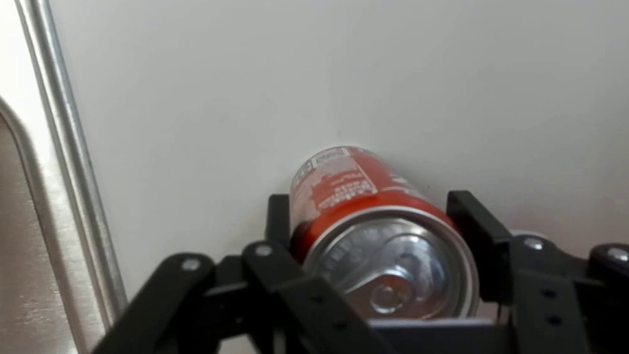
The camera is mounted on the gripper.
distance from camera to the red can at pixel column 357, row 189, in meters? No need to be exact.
0.15 m.
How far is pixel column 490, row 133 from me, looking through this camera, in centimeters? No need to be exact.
Approximately 24 cm.
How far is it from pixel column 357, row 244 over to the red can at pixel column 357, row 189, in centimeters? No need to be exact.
Roughly 2 cm.
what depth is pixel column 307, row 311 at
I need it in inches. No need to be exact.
That's 4 in.
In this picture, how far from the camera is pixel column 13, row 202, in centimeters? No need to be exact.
Estimated at 23 cm.
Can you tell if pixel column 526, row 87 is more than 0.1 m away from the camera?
Yes.
